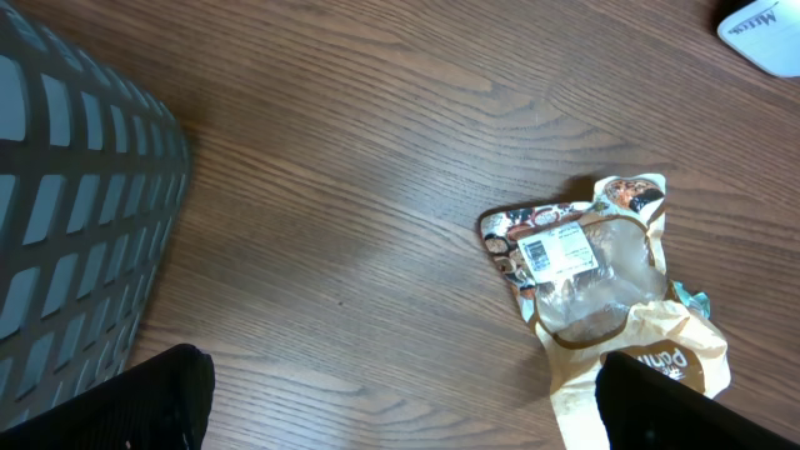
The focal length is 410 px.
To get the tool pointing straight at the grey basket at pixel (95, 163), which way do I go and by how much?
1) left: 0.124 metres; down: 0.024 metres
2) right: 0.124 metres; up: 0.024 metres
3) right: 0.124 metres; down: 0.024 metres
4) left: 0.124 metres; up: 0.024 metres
4
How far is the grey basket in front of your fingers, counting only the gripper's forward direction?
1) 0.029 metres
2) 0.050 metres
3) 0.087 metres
3
